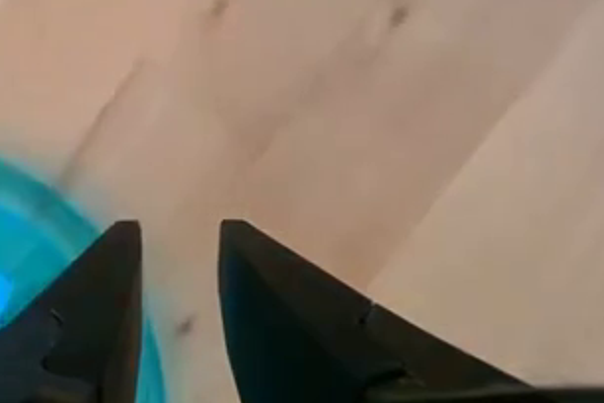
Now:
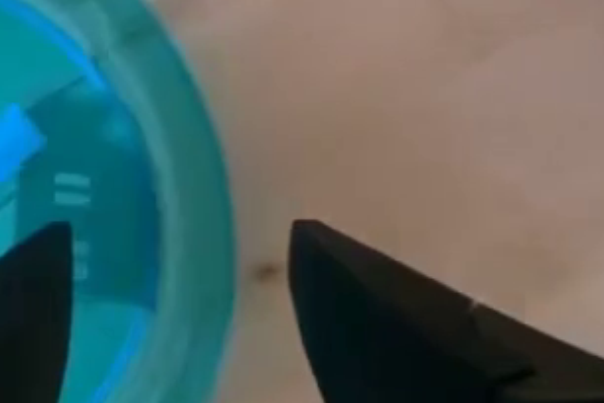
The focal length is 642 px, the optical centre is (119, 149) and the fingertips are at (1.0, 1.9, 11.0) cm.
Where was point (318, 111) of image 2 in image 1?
[178, 214]
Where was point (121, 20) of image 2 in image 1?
[33, 199]
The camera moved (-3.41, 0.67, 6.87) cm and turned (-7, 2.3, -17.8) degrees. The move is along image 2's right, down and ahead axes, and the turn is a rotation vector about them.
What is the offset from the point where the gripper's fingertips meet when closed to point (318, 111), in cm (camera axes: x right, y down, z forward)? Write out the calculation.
Match in image 1: (178, 214)
Lens distortion: small
Corrected for the turn = (178, 214) rotated by (7, -2.3, 17.8) degrees = (142, 147)
Shift in x = 142 − 318 = -176 px
Pixels from centre = 142 − 119 = 23 px
Depth = (focal length × move right − pixels from centre × move ahead) ÷ shift = (642 × (-3.41) − 23 × 6.87) ÷ (-176) = (-2189.22 − 158.01) ÷ (-176) = -2347.23 ÷ (-176) = 13.3 cm
Right of the camera = (x − centre x) × depth ÷ focal length = (318 − 119) × 13.3 ÷ 642 = 4.1 cm
Down from the camera = (y − centre y) × depth ÷ focal length = (111 − 149) × 13.3 ÷ 642 = -0.8 cm
Offset = (right, down, depth) − fingertips = (4.1, -0.8, 13.3) − (1.0, 1.9, 11.0) = (3.1, -2.7, 2.3) cm
Would closing now pinch that exact spot? no
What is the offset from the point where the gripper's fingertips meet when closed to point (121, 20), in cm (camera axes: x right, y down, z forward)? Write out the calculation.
Match in image 1: (33, 199)
Lens distortion: small
Corrected for the turn = (33, 199) rotated by (7, -2.3, 17.8) degrees = (8, 89)
Shift in x = 8 − 121 = -113 px
Pixels from centre = 8 − 119 = -111 px
Depth = (focal length × move right − pixels from centre × move ahead) ÷ shift = (642 × (-3.41) − (-111) × 6.87) ÷ (-113) = (-2189.22 − (-762.57)) ÷ (-113) = -1426.65 ÷ (-113) = 12.6 cm
Right of the camera = (x − centre x) × depth ÷ focal length = (121 − 119) × 12.6 ÷ 642 = 0.0 cm
Down from the camera = (y − centre y) × depth ÷ focal length = (20 − 149) × 12.6 ÷ 642 = -2.5 cm
Offset = (right, down, depth) − fingertips = (0.0, -2.5, 12.6) − (1.0, 1.9, 11.0) = (-1.0, -4.4, 1.6) cm
Would closing now pinch that exact spot? no
